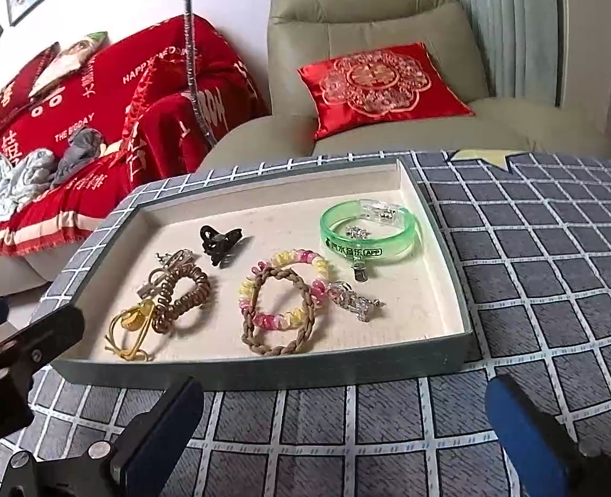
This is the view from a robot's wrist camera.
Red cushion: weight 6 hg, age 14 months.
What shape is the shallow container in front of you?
Rectangular
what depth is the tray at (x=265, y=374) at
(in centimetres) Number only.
16.3
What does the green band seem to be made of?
It seems to be made of translucent plastic.
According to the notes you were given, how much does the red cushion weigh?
The red cushion weighs 6 hg.
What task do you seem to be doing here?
I seem to be picking up or sorting small hair accessories and bands in a shallow box.
